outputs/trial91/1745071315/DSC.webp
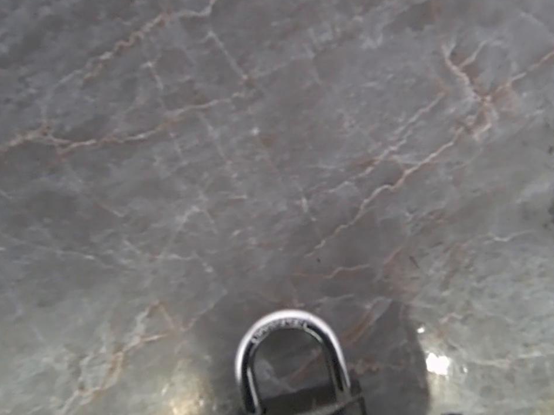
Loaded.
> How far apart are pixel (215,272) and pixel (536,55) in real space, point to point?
3.7 in.
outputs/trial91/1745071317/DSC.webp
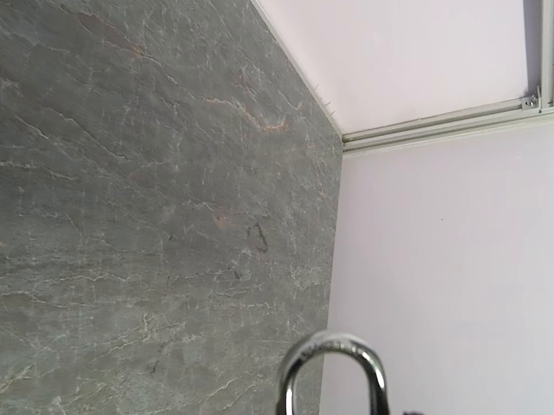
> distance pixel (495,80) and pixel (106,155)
25.1 in.
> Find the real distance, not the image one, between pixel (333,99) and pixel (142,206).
19.8 in.
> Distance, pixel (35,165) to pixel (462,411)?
24.2 in.
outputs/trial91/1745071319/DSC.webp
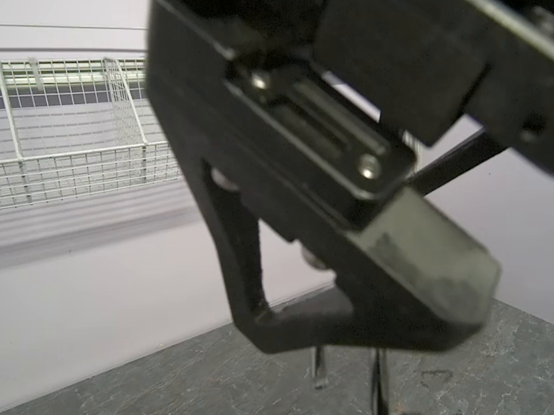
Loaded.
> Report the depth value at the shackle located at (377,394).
3.6 in.
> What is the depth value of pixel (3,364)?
22.4 in.
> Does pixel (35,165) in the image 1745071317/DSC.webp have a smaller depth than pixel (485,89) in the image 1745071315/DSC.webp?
No.
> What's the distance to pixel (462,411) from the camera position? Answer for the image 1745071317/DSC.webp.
22.4 in.
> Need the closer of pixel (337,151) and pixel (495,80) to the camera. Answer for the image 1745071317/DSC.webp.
Pixel (495,80).
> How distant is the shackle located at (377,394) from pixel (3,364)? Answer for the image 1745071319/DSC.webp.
24.8 in.
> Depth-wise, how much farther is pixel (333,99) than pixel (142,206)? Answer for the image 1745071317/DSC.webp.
15.6 in.
